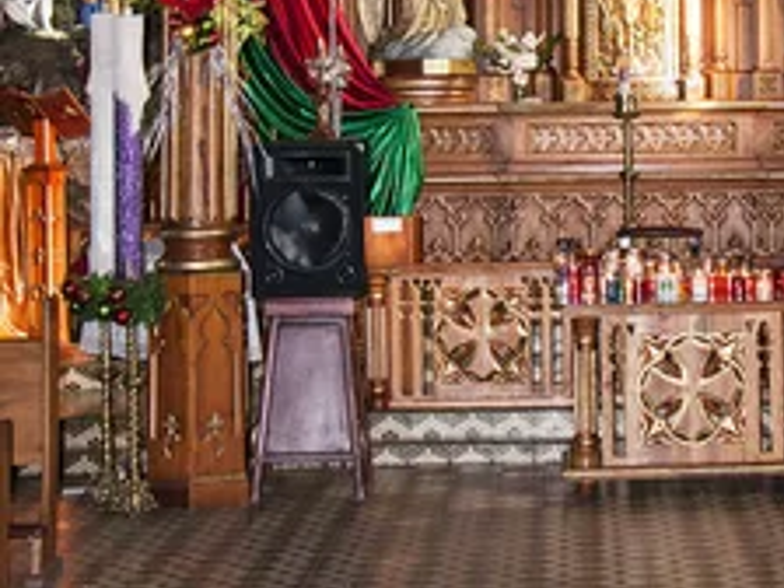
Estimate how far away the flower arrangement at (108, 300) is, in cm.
928.1
